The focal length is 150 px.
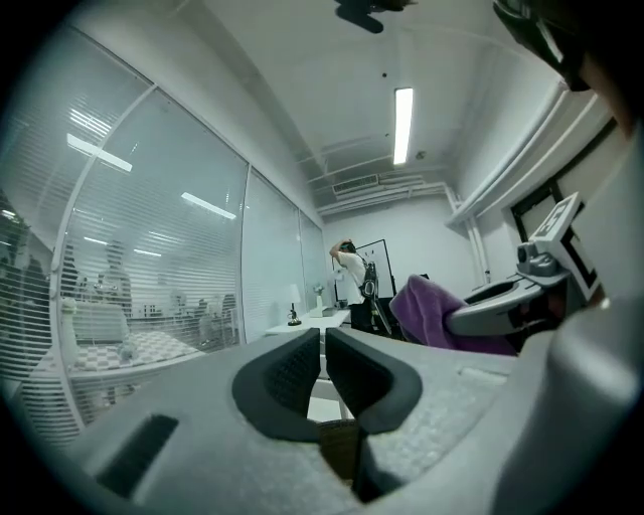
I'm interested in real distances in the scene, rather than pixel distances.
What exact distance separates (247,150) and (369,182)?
2.18 metres

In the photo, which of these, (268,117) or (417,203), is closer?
(268,117)

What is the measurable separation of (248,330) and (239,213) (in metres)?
0.95

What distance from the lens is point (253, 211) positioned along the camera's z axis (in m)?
1.35

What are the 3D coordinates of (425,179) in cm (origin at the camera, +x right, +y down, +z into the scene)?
(218.4, -159.7, 266.4)

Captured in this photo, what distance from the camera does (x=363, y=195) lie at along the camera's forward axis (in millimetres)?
2868

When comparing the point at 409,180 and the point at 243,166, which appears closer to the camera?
the point at 243,166

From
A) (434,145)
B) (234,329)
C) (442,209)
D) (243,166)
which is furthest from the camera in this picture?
(442,209)

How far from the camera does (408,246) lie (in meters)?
2.85

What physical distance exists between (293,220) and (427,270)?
2.66m

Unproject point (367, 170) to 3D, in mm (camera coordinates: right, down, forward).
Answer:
(934, -1715, 2786)

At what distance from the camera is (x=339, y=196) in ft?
9.62

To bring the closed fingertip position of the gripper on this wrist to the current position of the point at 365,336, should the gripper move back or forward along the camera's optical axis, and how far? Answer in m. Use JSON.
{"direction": "back", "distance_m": 0.024}

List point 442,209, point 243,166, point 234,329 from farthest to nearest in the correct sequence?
point 442,209 → point 243,166 → point 234,329

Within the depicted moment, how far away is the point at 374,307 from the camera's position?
1.66m

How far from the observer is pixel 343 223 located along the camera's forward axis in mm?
3332

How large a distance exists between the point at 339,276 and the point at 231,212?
87.13 inches

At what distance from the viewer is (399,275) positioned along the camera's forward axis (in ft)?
9.19

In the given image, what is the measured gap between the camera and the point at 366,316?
1640 mm

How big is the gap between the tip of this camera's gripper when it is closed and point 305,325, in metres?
1.33

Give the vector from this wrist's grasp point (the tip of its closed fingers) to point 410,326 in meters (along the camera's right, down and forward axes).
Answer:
(0.099, 0.033, 0.050)

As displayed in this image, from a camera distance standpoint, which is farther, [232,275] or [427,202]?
[427,202]

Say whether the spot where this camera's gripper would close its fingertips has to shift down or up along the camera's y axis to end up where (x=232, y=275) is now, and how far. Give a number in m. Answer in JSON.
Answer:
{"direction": "down", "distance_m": 0.095}

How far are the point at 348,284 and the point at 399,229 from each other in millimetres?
1929

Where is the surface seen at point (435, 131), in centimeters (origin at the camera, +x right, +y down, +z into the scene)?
(195.3, -213.4, 181.7)

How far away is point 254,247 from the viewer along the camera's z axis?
1.29 meters

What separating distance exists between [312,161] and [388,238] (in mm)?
2151
